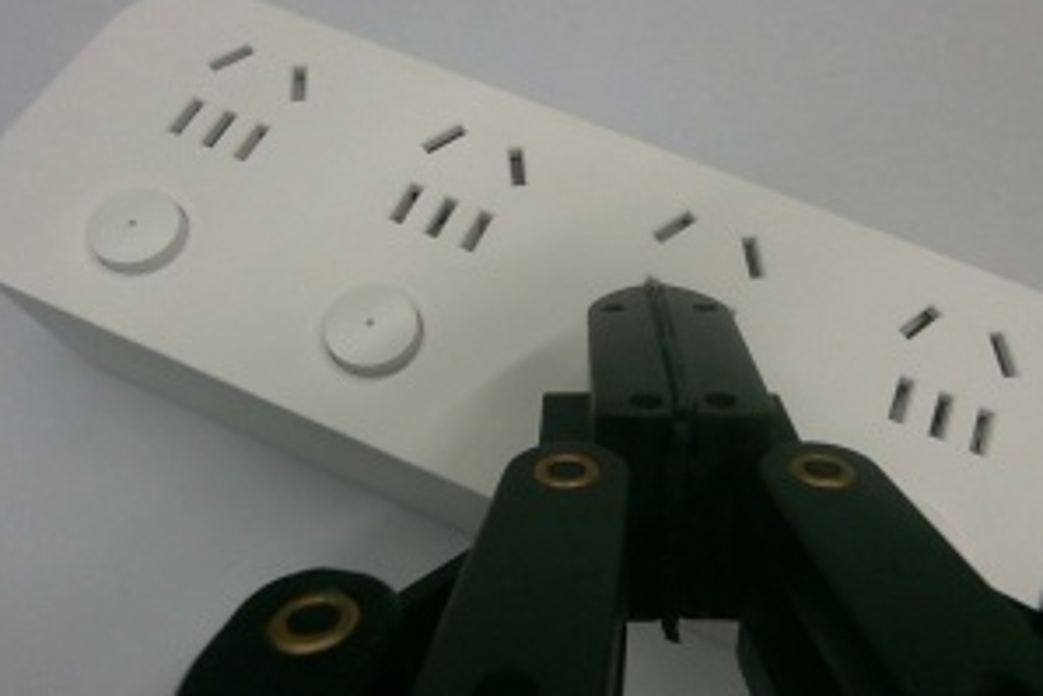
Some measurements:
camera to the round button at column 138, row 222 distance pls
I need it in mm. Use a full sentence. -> From where the picture was taken, the round button at column 138, row 222 is about 120 millimeters away.
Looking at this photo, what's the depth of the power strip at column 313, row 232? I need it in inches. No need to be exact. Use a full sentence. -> The range from the camera to the power strip at column 313, row 232 is 5 inches.
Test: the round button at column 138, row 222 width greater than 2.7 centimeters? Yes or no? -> No
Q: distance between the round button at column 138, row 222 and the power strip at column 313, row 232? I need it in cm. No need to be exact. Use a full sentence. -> In the real scene, the round button at column 138, row 222 and the power strip at column 313, row 232 are separated by 3 centimeters, point to point.
